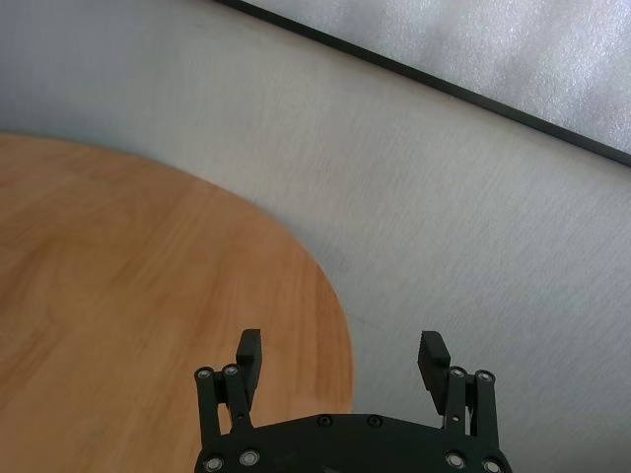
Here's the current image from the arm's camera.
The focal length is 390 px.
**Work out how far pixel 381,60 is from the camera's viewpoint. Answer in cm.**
44.2

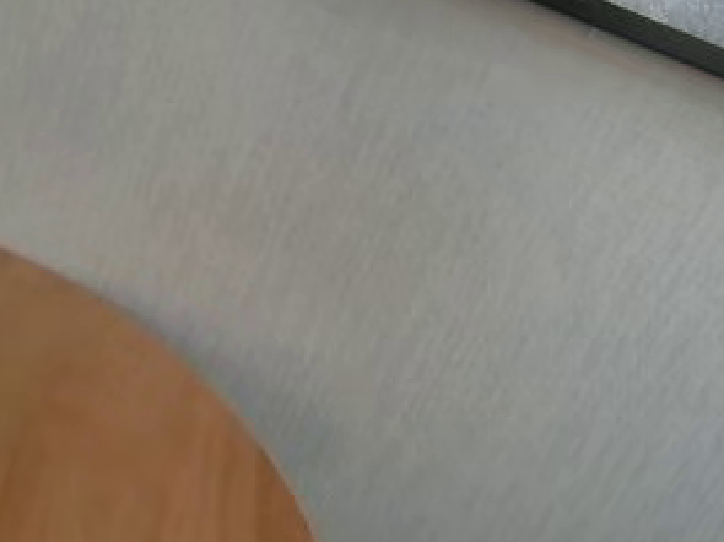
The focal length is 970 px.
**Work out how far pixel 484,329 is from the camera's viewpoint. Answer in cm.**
55.1

